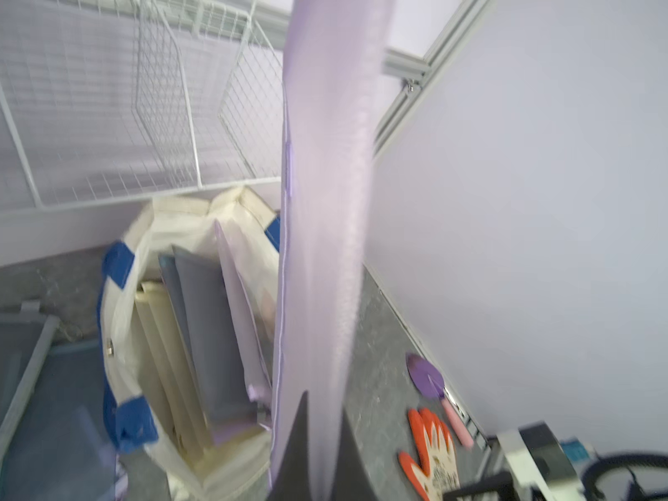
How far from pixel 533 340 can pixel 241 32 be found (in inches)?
28.85

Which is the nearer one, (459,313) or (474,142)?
(474,142)

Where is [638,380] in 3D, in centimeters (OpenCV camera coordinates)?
(53.4, 21.6, 54.0)

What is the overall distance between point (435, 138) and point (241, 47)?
0.456 metres

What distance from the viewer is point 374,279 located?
0.804 metres

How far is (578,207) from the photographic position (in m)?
0.528

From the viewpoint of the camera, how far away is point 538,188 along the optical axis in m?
0.555

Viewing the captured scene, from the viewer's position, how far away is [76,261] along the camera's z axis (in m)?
0.427

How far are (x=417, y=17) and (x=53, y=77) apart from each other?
52.7 cm

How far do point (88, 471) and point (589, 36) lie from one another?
911mm

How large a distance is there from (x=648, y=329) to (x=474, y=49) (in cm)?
55.2

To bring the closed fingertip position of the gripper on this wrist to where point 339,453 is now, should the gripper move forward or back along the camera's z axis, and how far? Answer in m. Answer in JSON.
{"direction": "back", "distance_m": 0.028}

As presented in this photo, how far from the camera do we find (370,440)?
534mm

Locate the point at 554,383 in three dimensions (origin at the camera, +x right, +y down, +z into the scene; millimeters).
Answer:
(453, 258, 621)

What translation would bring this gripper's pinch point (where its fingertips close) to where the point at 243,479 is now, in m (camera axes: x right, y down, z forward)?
(-0.070, 0.132, 0.139)

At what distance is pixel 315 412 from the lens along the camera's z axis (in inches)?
3.17

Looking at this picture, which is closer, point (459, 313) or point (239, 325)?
point (239, 325)

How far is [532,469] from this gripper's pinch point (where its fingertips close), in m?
0.246

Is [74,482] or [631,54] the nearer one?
[74,482]

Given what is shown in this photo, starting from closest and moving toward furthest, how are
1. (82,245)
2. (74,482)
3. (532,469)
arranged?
(532,469)
(74,482)
(82,245)

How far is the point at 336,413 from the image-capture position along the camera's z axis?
3.14 inches

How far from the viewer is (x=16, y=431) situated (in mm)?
310

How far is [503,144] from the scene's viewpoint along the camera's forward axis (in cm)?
57.0

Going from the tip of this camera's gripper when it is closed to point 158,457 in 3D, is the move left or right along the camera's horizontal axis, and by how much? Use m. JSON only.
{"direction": "left", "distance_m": 0.130}

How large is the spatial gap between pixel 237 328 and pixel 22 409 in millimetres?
276

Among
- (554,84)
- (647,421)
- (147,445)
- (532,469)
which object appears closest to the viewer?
(147,445)

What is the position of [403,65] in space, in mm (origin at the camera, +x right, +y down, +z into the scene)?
(126, -322, 531)
